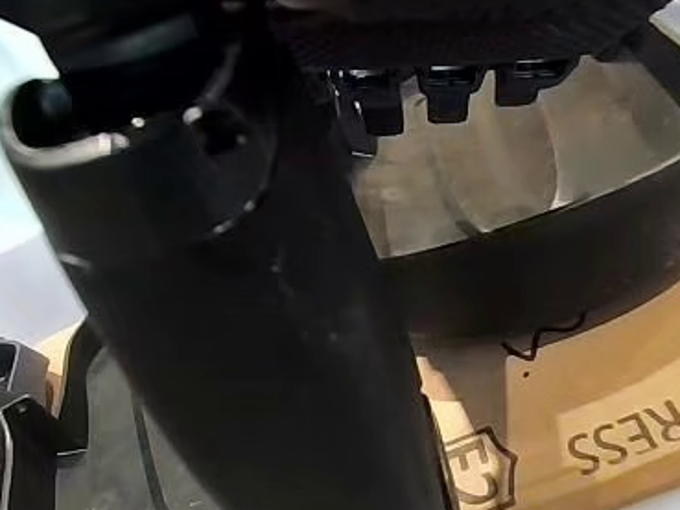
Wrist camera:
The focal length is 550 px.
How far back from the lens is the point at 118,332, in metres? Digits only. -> 0.064
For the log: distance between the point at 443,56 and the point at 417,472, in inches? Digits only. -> 2.3
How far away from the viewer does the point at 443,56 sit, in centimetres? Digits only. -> 6.6
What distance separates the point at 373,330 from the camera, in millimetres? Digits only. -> 70
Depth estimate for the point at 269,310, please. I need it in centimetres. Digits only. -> 6.2
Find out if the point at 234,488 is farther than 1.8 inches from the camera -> yes
